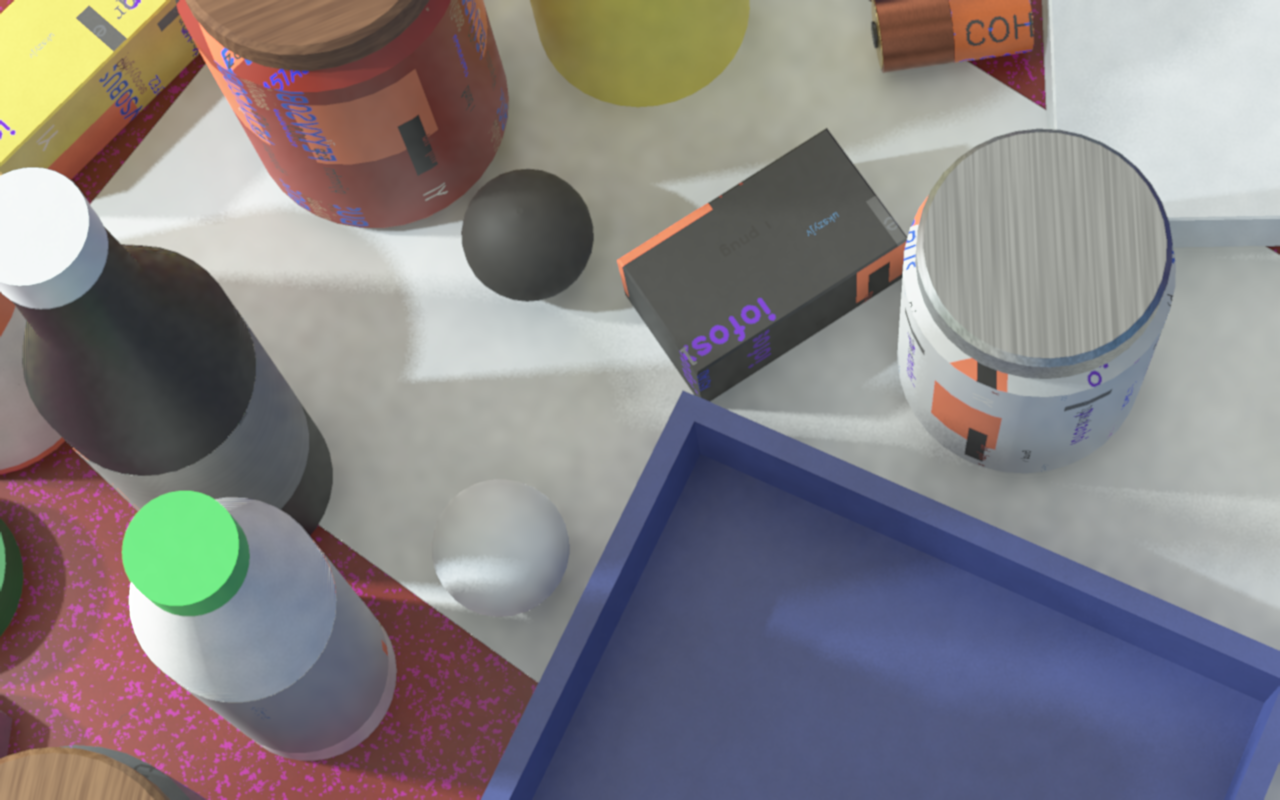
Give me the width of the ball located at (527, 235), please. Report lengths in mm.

42 mm

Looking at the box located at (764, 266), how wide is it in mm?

54 mm

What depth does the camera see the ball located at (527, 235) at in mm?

804 mm

